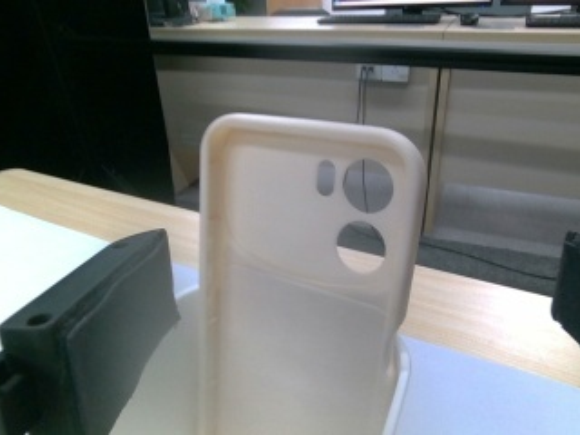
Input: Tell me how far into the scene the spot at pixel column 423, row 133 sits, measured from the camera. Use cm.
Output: ~127 cm.
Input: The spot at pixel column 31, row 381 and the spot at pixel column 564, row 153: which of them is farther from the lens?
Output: The spot at pixel column 564, row 153.
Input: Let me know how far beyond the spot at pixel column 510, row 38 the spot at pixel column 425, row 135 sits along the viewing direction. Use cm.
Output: ~28 cm.
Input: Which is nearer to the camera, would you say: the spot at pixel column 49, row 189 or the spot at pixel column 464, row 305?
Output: The spot at pixel column 464, row 305.
